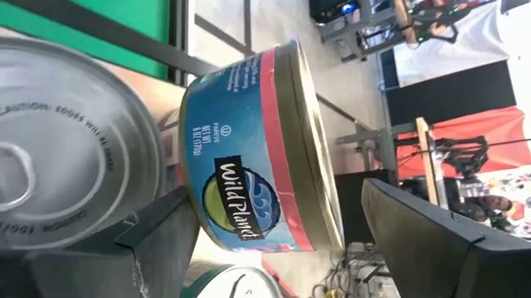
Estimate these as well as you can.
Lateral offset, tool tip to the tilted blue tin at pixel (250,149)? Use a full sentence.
Compared with the fingertips, the tilted blue tin at pixel (250,149) sits off to the side by 1.5 centimetres left.
